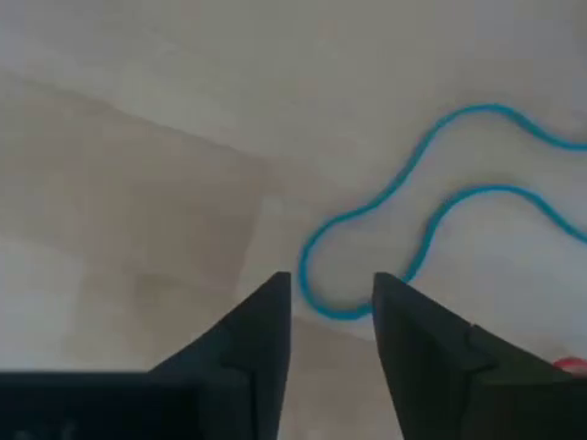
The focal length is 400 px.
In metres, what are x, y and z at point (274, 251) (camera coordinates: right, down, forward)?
(-0.006, 0.010, 0.125)

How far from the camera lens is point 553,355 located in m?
0.135

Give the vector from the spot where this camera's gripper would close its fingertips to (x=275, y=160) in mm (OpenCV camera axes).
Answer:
(-17, -36, 11)

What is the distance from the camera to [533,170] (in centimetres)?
12.3

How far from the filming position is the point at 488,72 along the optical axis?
0.117 metres

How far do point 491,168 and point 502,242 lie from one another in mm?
25

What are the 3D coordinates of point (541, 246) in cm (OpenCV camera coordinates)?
(8.0, 0.9, 12.8)

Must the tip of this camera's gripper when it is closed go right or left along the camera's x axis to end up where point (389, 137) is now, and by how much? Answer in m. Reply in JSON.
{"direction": "right", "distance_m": 0.018}

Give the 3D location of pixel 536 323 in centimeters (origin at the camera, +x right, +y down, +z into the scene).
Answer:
(8.2, 3.5, 13.3)

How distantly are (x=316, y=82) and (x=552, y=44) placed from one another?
0.071 m

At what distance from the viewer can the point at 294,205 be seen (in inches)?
4.83

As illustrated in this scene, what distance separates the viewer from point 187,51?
11.4 cm

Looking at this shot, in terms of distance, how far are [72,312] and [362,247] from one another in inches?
3.71

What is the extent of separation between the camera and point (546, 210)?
0.126 meters

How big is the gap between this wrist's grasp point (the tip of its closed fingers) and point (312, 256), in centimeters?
1.9

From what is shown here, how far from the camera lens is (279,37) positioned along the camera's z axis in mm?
114

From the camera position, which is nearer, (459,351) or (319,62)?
(459,351)

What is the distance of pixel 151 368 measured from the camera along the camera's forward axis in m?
0.131

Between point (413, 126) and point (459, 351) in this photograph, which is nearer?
point (459, 351)

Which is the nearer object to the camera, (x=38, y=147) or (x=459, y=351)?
(x=459, y=351)

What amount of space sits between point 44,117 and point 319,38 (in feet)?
0.273

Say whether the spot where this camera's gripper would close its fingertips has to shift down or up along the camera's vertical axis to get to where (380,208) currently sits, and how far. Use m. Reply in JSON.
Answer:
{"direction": "up", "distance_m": 0.022}

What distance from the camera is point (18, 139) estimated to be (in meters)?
0.116

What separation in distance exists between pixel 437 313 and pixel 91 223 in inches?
4.01
